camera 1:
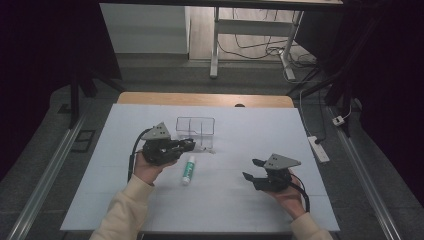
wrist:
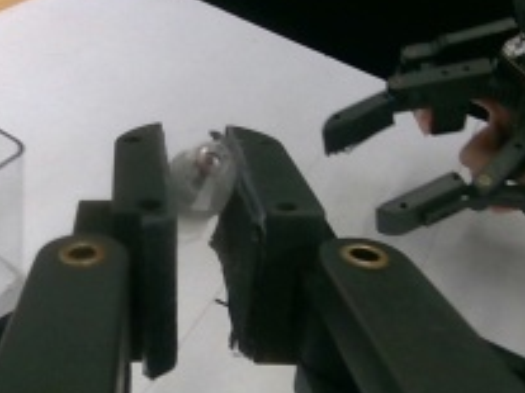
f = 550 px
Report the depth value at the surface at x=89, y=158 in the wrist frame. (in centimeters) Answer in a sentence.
It's 34.8 centimeters away.

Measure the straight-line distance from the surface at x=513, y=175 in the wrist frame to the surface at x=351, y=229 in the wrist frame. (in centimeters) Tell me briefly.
Approximately 11.0 centimeters.

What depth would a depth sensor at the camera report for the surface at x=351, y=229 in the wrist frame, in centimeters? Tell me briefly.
Depth: 37.2 centimeters.

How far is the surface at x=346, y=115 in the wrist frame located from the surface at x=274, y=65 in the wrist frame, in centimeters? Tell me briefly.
21.2 centimeters or so.

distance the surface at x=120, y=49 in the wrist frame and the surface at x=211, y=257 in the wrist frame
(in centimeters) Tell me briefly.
About 23.2 centimeters, straight-line.

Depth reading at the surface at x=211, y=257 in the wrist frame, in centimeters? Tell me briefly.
Roughly 31.8 centimeters.

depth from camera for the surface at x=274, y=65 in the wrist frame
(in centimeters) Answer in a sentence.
The camera is 50.8 centimeters from the surface at x=274, y=65 in the wrist frame.

